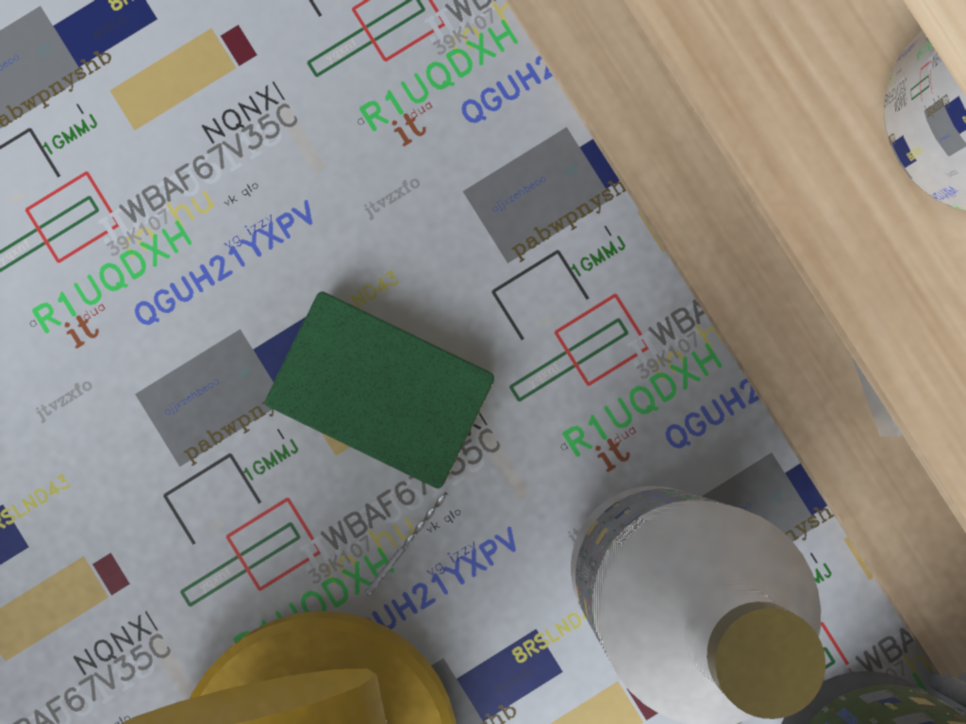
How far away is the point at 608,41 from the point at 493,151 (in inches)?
2.87

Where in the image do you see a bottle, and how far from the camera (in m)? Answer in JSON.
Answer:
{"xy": [700, 606], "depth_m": 0.488}

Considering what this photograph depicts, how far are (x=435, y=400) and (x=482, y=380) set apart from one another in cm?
2.3

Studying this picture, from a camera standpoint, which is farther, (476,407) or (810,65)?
(476,407)

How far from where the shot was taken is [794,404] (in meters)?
0.729

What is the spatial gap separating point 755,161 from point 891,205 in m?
0.046

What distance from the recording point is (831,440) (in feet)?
2.390

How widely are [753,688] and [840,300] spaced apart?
0.142 metres

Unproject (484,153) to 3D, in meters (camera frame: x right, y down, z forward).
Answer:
(0.001, -0.097, 0.745)

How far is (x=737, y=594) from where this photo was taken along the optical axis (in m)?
0.476

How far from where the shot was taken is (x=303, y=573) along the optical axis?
0.736 meters

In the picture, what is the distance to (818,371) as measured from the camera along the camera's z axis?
2.395ft

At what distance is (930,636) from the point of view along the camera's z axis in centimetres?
72.5

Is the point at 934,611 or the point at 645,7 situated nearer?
the point at 645,7

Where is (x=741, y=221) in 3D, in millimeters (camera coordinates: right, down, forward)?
(118, -64, 733)

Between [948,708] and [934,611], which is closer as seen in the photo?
[948,708]

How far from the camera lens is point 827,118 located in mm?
520

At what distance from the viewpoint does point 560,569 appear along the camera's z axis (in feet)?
2.417
